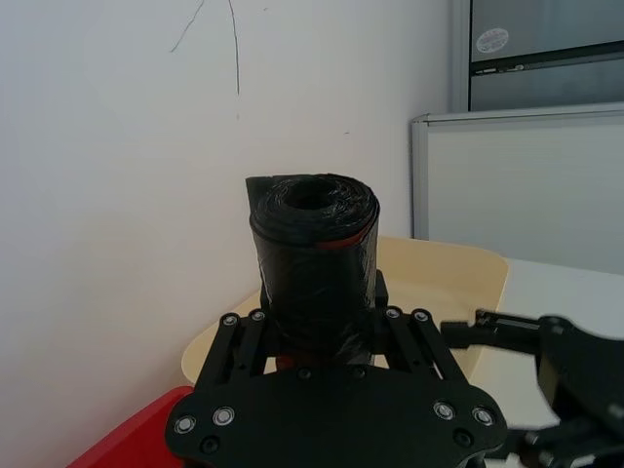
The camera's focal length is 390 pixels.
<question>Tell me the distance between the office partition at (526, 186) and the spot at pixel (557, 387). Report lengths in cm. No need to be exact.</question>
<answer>Looks like 74 cm.</answer>
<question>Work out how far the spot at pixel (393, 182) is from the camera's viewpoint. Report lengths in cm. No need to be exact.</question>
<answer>The spot at pixel (393, 182) sits about 82 cm away.</answer>
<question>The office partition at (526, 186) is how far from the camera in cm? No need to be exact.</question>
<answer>The depth is 81 cm.</answer>
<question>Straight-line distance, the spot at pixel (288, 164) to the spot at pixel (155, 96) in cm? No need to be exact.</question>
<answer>That's roughly 20 cm.</answer>
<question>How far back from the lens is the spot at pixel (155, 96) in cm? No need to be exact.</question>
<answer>I'd say 32 cm.</answer>
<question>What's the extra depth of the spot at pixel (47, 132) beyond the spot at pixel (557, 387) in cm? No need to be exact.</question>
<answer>8 cm, approximately.</answer>
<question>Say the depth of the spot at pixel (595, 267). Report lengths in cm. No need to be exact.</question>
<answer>The camera is 80 cm from the spot at pixel (595, 267).</answer>
